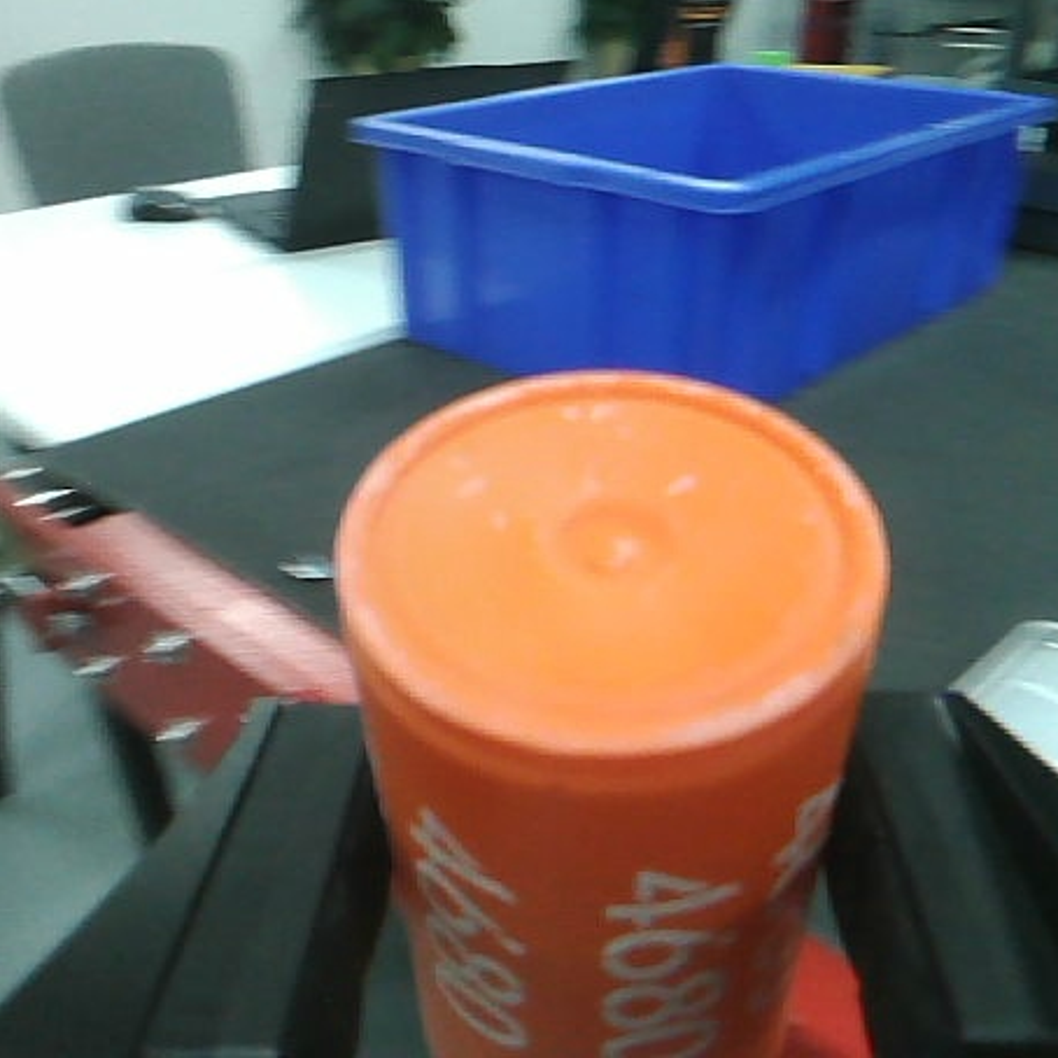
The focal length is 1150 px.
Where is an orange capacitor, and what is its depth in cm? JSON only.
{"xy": [611, 579], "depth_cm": 8.6}
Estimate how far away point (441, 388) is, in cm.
88.4
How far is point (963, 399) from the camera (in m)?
0.856
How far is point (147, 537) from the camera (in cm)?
61.9
